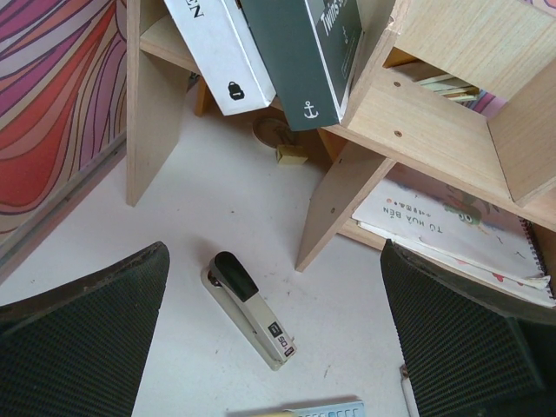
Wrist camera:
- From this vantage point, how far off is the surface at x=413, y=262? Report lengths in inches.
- 5 in from the camera.
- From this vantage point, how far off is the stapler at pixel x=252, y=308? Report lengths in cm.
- The depth is 39 cm.
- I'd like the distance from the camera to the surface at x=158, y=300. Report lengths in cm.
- About 14 cm.
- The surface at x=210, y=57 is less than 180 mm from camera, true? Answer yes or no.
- No
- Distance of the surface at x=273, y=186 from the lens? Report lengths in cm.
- Depth: 57 cm.
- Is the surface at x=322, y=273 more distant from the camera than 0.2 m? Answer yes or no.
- Yes
